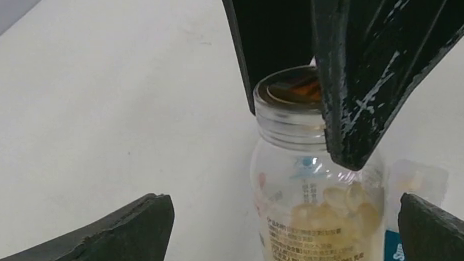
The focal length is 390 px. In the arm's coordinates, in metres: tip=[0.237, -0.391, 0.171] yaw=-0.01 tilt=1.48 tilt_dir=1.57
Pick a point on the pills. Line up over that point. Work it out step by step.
Pills: pixel (327, 211)
Where the gripper would land: (282, 203)
Offset right in the picture ~ 0.017 m
Offset up in the picture ~ -0.013 m
Picture right, in the arm's axes = (cos(yaw), sin(yaw)) = (cos(-0.01), sin(-0.01)) = (1.000, -0.010)
Picture up, in the arm's axes = (-sin(yaw), cos(yaw)) = (0.010, 1.000)
Move = offset right * picture right + offset up * picture up = 0.017 * (1.000, -0.010) + (-0.013) * (0.010, 1.000) = (0.017, -0.013) m
Target = tip + move = (0.237, -0.391) + (0.017, -0.013) = (0.254, -0.404) m
Distance to move = sqrt(0.017**2 + (-0.013)**2) = 0.021 m
Lined up to begin with (within 0.02 m)? 0.021 >= 0.02, so no
